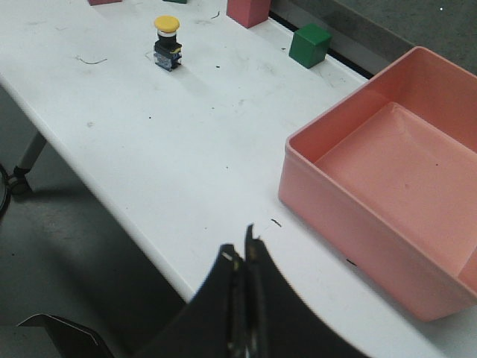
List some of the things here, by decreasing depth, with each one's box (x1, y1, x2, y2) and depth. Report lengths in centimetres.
1. green cube: [289, 23, 332, 69]; 61.6 cm
2. pink plastic bin: [279, 47, 477, 321]; 51.2 cm

